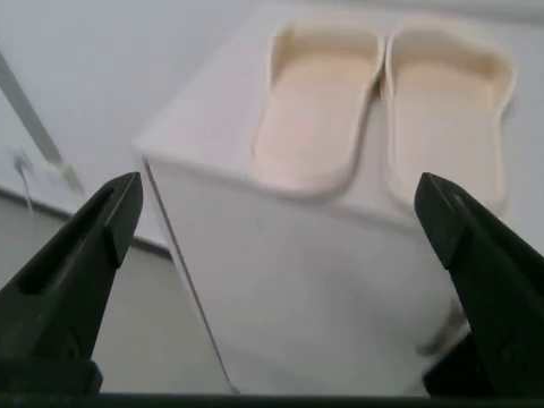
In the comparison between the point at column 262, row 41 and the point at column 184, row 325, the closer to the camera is the point at column 262, row 41.
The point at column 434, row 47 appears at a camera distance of 0.320 m.
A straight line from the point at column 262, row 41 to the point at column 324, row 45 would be 0.064 m long.
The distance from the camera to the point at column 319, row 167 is 0.264 m.
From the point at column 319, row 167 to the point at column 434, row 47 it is 0.162 m.
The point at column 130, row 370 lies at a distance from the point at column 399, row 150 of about 0.817 m.
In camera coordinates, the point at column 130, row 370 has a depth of 0.837 m.
